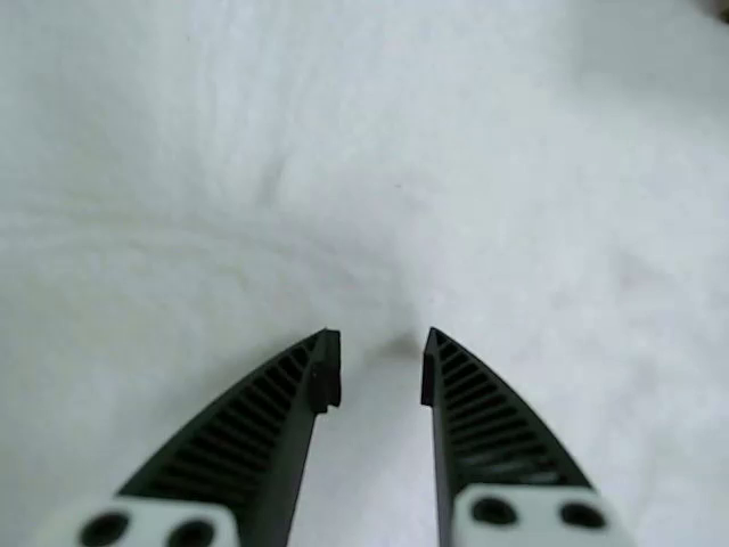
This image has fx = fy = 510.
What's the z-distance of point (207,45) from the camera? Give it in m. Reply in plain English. 0.131m or so.
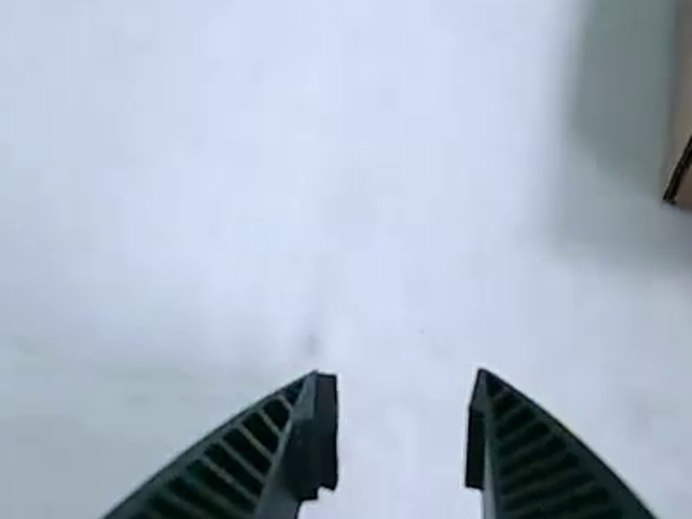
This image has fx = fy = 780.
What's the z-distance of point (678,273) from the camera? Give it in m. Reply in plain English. 0.228m or so.
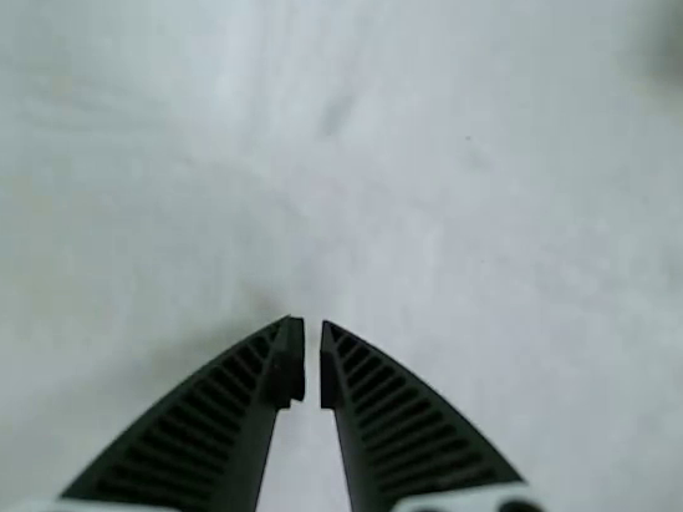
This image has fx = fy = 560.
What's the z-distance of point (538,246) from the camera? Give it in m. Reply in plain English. 0.140m or so.
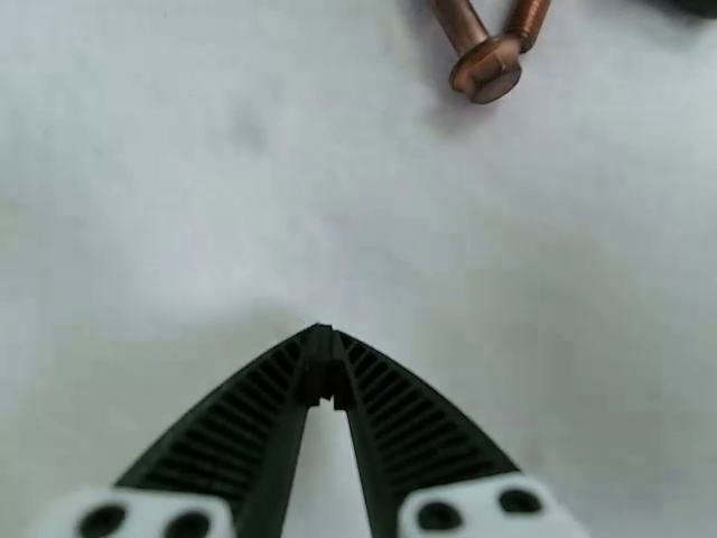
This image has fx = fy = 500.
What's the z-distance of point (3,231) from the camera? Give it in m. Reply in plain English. 0.154m or so.
